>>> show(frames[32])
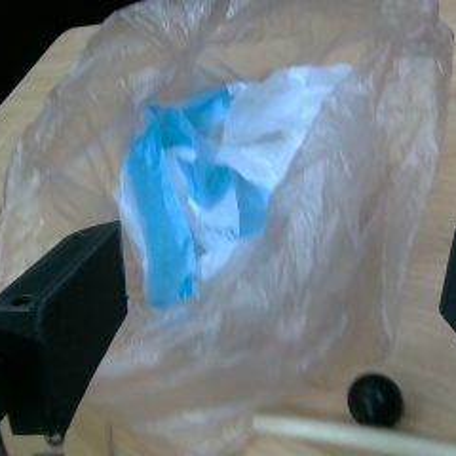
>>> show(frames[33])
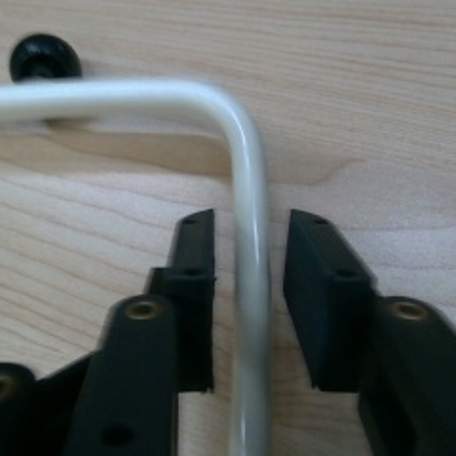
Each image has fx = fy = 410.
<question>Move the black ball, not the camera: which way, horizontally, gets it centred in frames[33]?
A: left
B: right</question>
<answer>B</answer>
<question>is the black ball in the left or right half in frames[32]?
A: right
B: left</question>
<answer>A</answer>
